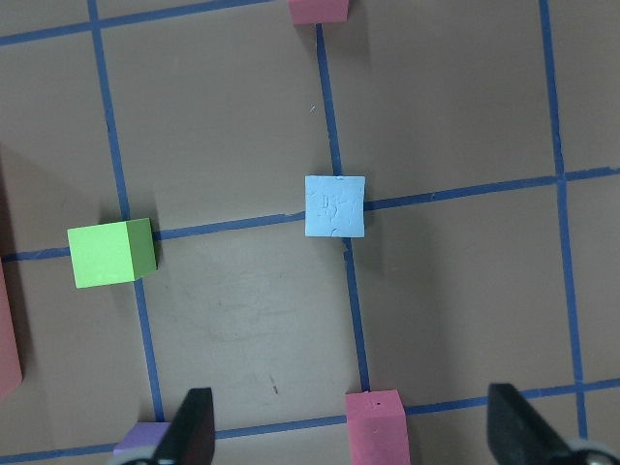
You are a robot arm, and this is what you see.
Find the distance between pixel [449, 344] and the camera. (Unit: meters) 0.504 meters
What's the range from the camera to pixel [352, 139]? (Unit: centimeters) 49.1 centimeters
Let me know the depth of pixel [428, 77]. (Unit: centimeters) 48.6 centimeters
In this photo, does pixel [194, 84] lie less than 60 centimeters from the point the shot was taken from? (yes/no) yes
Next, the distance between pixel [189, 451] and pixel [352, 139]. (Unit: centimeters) 41.3 centimeters
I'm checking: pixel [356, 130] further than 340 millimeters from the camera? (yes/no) yes
